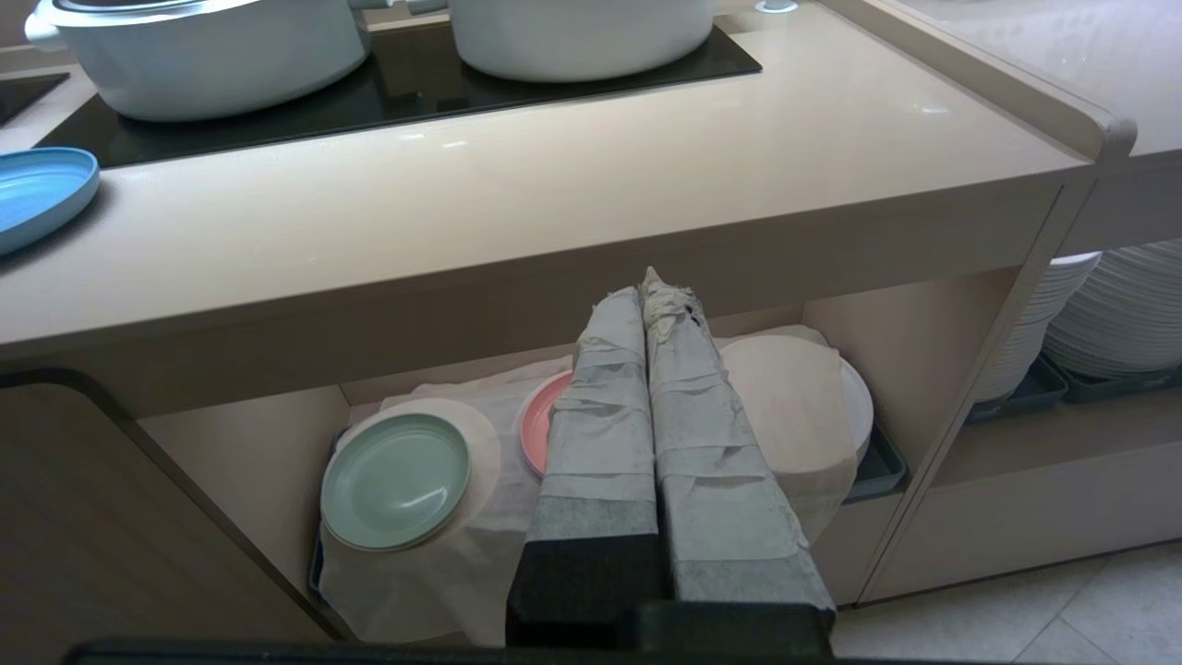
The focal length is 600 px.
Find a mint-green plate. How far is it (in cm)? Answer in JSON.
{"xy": [395, 477], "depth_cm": 76.0}
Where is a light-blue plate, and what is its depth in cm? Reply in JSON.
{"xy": [47, 174], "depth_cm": 55.5}
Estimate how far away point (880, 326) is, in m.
0.78
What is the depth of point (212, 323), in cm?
40.5
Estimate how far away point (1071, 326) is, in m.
0.86
